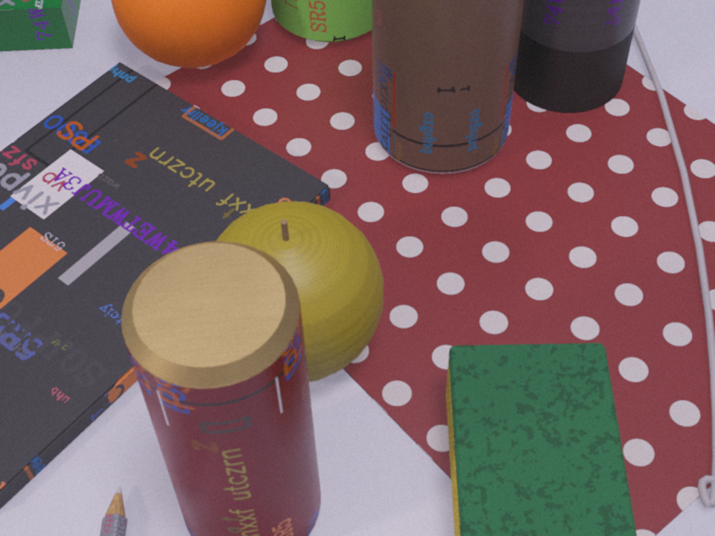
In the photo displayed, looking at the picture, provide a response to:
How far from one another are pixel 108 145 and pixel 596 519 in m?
0.293

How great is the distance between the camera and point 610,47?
534 millimetres

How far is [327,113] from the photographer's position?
568 millimetres

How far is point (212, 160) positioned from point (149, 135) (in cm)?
3.7

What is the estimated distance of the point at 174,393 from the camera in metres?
0.326

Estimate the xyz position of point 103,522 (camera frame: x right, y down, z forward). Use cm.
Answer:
(-9.6, 9.6, 42.8)

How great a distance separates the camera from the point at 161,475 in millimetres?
448

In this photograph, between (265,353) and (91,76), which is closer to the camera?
(265,353)

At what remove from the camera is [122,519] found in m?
0.429

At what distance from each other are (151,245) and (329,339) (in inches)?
4.65

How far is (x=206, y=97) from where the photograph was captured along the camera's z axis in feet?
1.893

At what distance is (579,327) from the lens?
1.591 ft

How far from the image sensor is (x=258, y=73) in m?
0.587

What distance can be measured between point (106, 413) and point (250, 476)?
12.2cm

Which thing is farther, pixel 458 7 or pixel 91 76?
pixel 91 76

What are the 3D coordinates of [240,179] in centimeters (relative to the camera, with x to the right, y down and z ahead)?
(-5.5, -4.2, 52.9)

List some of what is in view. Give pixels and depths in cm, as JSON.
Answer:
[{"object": "can", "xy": [227, 388], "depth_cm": 32.2}]

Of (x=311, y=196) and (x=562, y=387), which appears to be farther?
(x=311, y=196)
